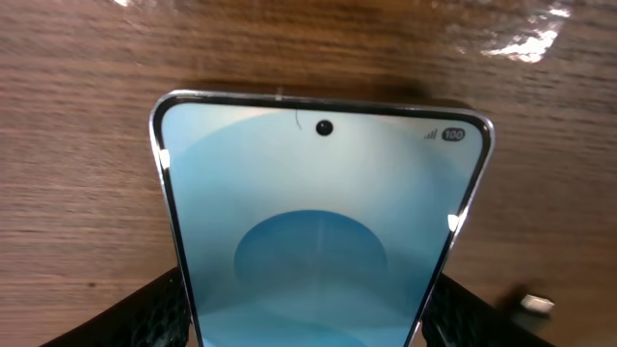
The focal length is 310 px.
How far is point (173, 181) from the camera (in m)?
0.07
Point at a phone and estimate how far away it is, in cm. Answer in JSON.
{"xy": [320, 187], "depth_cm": 7.2}
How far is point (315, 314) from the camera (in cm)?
9.8
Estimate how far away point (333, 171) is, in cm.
6.9
